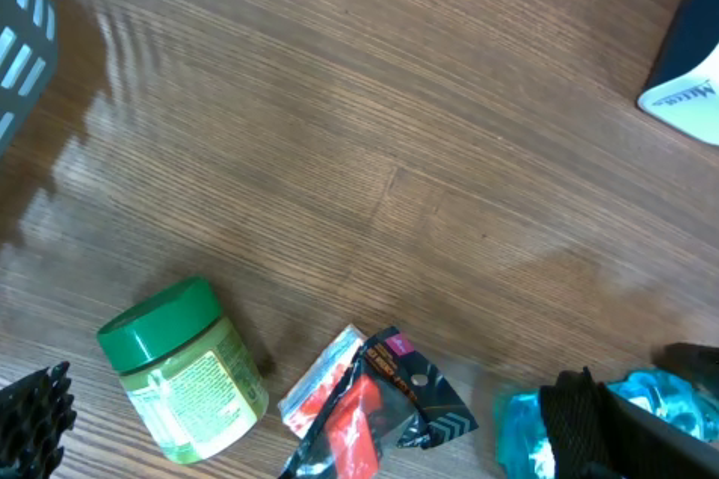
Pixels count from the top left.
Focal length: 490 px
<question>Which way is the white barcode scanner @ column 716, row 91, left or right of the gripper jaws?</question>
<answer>Looks like right.</answer>
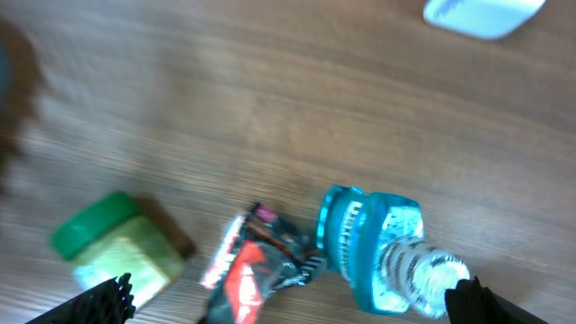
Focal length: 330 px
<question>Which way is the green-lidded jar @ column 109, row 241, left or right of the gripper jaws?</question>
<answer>Looks like left.</answer>
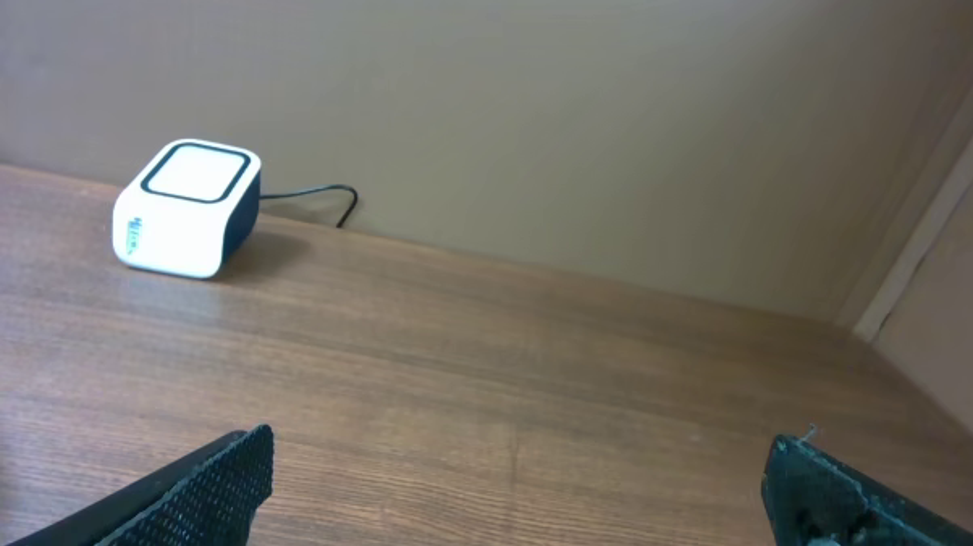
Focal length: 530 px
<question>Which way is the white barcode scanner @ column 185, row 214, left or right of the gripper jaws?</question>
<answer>Looks like left.</answer>
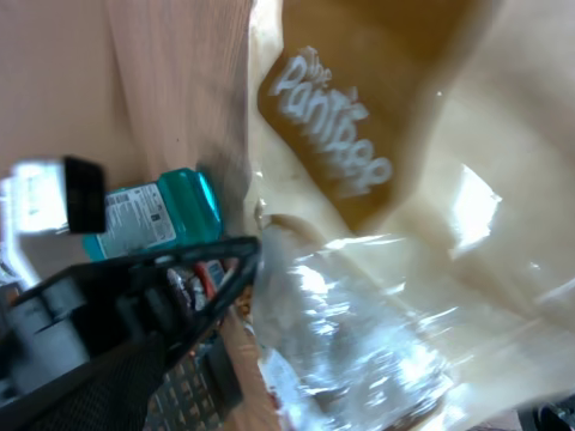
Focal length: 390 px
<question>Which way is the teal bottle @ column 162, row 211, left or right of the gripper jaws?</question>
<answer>Looks like left.</answer>
